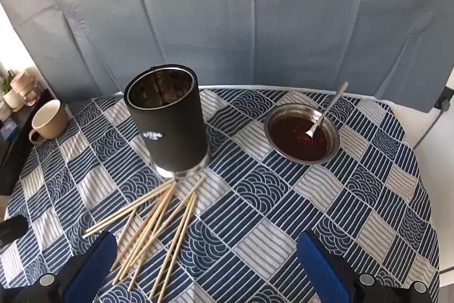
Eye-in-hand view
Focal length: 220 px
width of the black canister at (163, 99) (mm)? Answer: 95 mm
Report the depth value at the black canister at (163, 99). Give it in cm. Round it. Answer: 36 cm
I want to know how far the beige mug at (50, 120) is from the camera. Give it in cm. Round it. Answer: 44 cm
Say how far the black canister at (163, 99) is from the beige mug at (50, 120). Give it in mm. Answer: 321 mm
